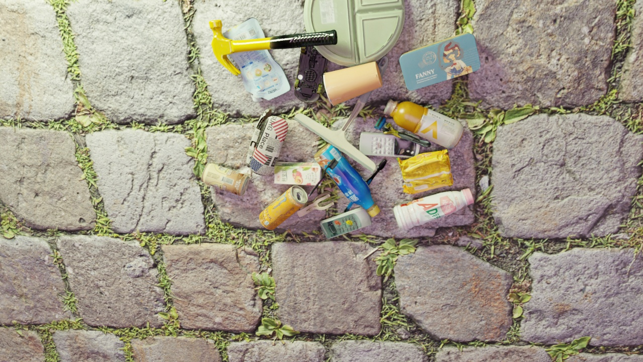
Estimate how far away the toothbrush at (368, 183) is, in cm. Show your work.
Edges: (386, 159), (345, 212)
Physical size across the view ≈ 17.5 cm
Size in pixels = √((386 − 345)² + (212 − 159)²) = 67 px
Focal length ≈ 460 px
Distance from the camera = focal length × physical size / size in pixels = 460 × 17.5 / 67 = 120.1 cm
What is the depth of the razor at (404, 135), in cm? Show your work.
Edges: (378, 119), (428, 147)
Physical size across the view ≈ 14.0 cm
Size in pixels = √((428 − 378)² + (147 − 119)²) = 57 px
Distance from the camera = focal length × physical size / size in pixels = 460 × 14.0 / 57 = 113.0 cm
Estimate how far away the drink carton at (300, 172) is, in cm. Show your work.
Edges: (274, 173), (321, 174)
Physical size across the view ≈ 12.4 cm
Size in pixels = √((321 − 274)² + (174 − 173)²) = 47 px
Distance from the camera = focal length × physical size / size in pixels = 460 × 12.4 / 47 = 121.4 cm
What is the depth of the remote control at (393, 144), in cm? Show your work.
Edges: (359, 142), (419, 147)
Physical size across the view ≈ 15.2 cm
Size in pixels = √((419 − 359)² + (147 − 142)²) = 60 px
Distance from the camera = focal length × physical size / size in pixels = 460 × 15.2 / 60 = 116.5 cm
